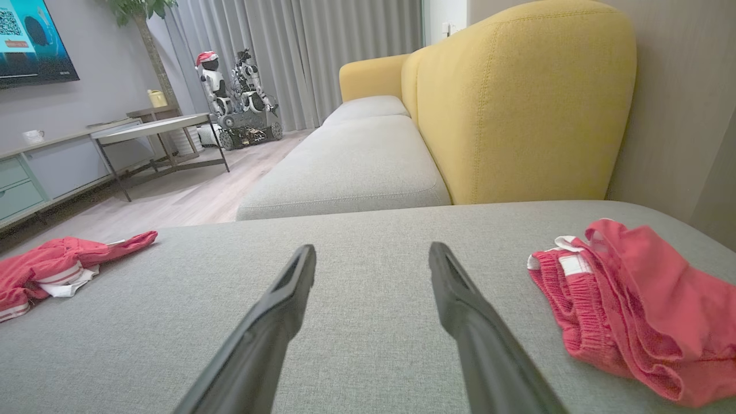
The z-distance from the camera to point (351, 245) is 0.40 metres.
The z-distance from the camera to the white waistband near (67, 273) is 0.41 metres.
The z-distance from the camera to point (601, 309) is 0.22 metres.
The z-distance from the camera to point (309, 106) is 3.72 metres.
The z-distance from the camera to point (306, 46) is 3.39 metres.
The z-distance from the camera to point (543, 203) is 0.48 metres.
The estimated depth of point (201, 157) from the camera is 3.11 metres.
